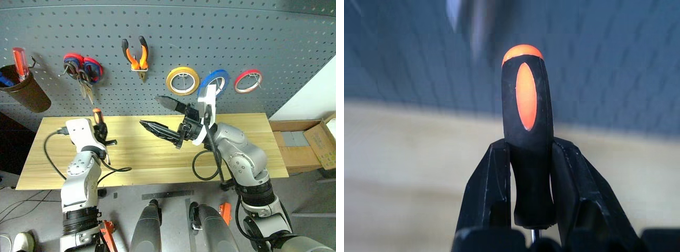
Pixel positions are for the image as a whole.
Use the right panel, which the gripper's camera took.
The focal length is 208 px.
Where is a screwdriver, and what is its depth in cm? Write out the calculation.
Position in the image: (526, 121)
Edge pixels: (508, 144), (552, 141)
Size in the image = √((552 - 508)² + (144 - 141)²) = 44 px
Physical size ≈ 1.9 cm
Depth = focal length · physical size / size in the image = 208 · 1.9 / 44 = 9.0 cm
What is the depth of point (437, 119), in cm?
24.9
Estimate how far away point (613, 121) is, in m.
0.24
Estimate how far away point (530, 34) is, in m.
0.17
